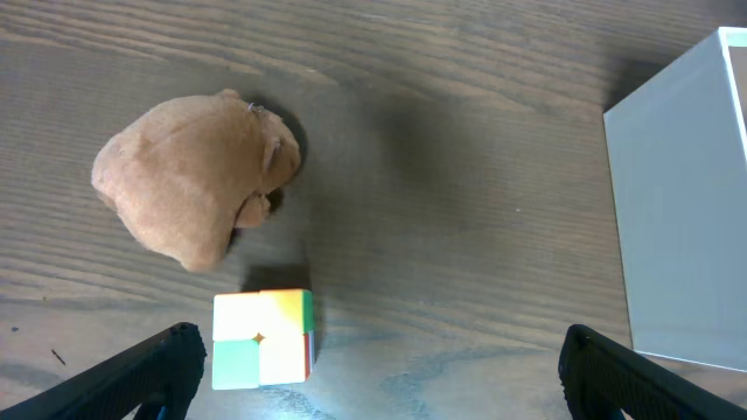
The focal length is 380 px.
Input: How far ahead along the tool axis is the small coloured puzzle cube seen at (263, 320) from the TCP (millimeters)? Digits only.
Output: 88
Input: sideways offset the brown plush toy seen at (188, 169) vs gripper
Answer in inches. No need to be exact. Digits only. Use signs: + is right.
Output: -4
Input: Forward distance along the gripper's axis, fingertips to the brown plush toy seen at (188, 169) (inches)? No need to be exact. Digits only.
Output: 4
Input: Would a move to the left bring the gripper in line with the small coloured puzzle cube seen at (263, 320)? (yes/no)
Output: Yes
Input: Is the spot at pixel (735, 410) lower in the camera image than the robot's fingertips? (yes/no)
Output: Yes
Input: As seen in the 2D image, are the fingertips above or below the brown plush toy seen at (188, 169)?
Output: Below
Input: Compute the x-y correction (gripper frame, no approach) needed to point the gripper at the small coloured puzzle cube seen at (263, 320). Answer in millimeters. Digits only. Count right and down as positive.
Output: (-61, 72)
